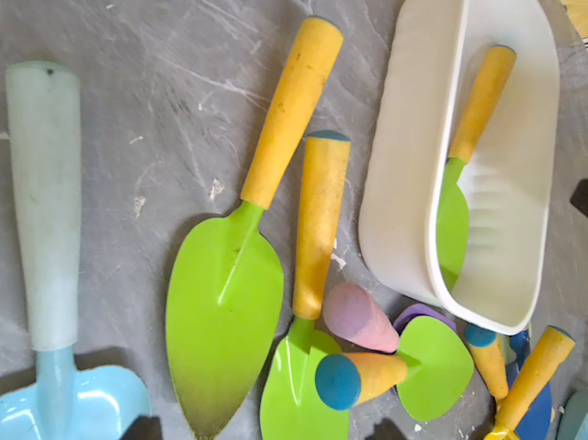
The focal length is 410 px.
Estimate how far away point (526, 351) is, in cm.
41.5
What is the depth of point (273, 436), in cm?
23.6
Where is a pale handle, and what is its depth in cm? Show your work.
Pixel: (45, 208)
Edge pixels: (41, 61), (55, 349)
Apparent size = √((55 - 41)² + (349 - 61)²) = 288 px
Physical size ≈ 10.3 cm
Depth = focal length · physical size / apparent size = 410 · 10.3 / 288 = 14.7 cm
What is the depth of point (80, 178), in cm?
16.7
